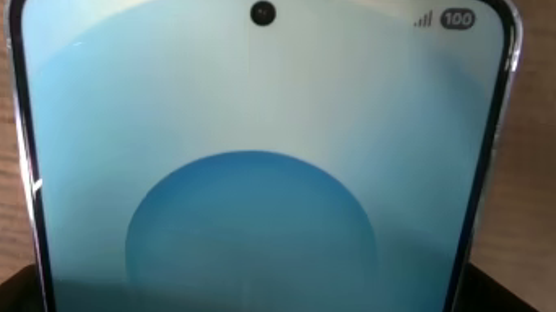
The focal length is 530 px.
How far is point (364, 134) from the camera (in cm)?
7.1
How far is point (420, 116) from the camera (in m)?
0.070
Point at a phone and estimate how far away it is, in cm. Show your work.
Pixel: (259, 109)
Edge pixels: (23, 179), (485, 179)
Size in the image = 485 − 23 = 462 px
Real size ≈ 6.6 cm
Distance = focal length × real size / size in the image = 530 × 6.6 / 462 = 7.6 cm
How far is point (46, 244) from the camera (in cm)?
7.7
